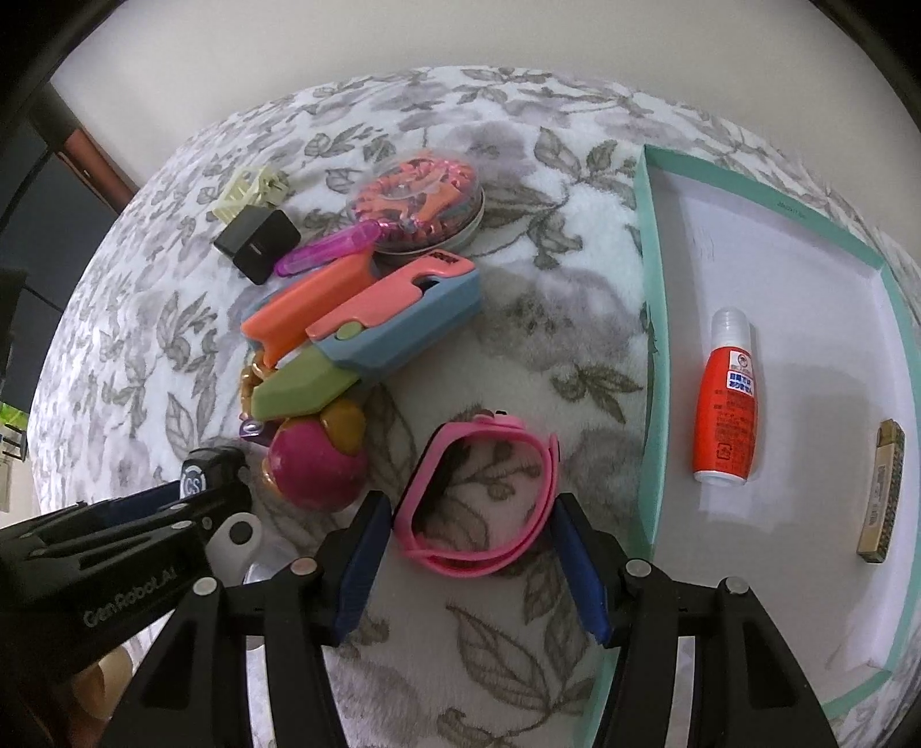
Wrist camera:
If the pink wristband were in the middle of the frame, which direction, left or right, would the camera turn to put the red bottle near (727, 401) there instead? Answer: right
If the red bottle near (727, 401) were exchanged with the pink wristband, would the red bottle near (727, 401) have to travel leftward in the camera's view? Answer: yes
